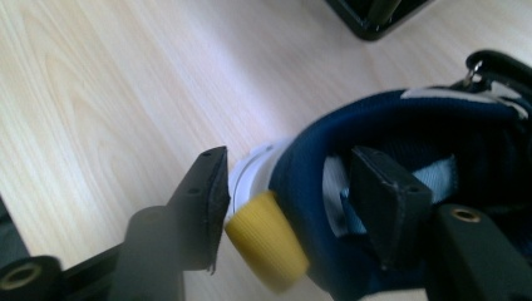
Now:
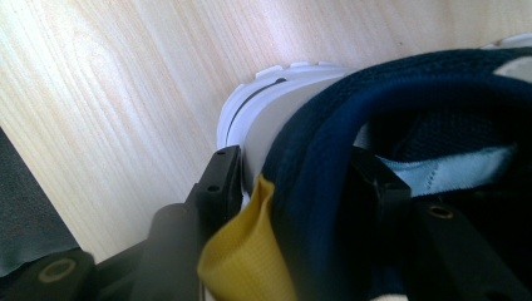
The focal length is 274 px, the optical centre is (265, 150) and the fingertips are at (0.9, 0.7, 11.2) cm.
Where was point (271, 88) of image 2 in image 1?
[262, 155]
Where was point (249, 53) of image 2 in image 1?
[241, 138]
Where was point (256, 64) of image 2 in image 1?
[248, 145]
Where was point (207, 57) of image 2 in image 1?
[208, 145]
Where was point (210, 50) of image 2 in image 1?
[210, 140]
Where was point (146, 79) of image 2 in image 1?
[158, 171]
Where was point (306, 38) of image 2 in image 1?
[284, 120]
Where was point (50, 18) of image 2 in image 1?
[82, 136]
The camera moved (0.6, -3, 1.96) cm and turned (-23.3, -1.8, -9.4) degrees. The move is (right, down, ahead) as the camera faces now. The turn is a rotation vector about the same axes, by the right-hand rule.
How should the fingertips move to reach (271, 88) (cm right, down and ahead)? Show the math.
In image 1: (262, 155)
Lens distortion: small
Corrected for the turn = (262, 155) rotated by (23.3, 1.8, 9.4) degrees = (280, 39)
Parallax in y = 39 - 88 = -49 px
Pixels from centre = 39 - 150 = -111 px
Depth = (focal length * move down - pixels from centre * move ahead) / parallax = (274 * (-3) - (-111) * 1.96) / (-49) = (-822 - (-217.56)) / (-49) = -604.44 / (-49) = 12.3 cm
Right of the camera = (x - centre x) * depth / focal length = (271 - 265) * 12.3 / 274 = 0.3 cm
Down from the camera = (y - centre y) * depth / focal length = (88 - 150) * 12.3 / 274 = -2.8 cm
From the fingertips = (right, down, depth) - fingertips = (0.3, -2.8, 12.3) - (0.9, 0.7, 11.2) = (-0.6, -3.5, 1.1) cm
Would the fingertips close on that exact spot? no
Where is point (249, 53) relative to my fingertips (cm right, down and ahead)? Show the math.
In image 1: (241, 138)
Lens distortion: small
Corrected for the turn = (241, 138) rotated by (23.3, 1.8, 9.4) degrees = (260, 15)
Parallax in y = 15 - 53 = -38 px
Pixels from centre = 15 - 150 = -135 px
Depth = (focal length * move down - pixels from centre * move ahead) / parallax = (274 * (-3) - (-135) * 1.96) / (-38) = (-822 - (-264.6)) / (-38) = -557.4 / (-38) = 14.7 cm
Right of the camera = (x - centre x) * depth / focal length = (249 - 265) * 14.7 / 274 = -0.9 cm
Down from the camera = (y - centre y) * depth / focal length = (53 - 150) * 14.7 / 274 = -5.2 cm
From the fingertips = (right, down, depth) - fingertips = (-0.9, -5.2, 14.7) - (0.9, 0.7, 11.2) = (-1.8, -5.9, 3.5) cm
Would the fingertips close on that exact spot? no
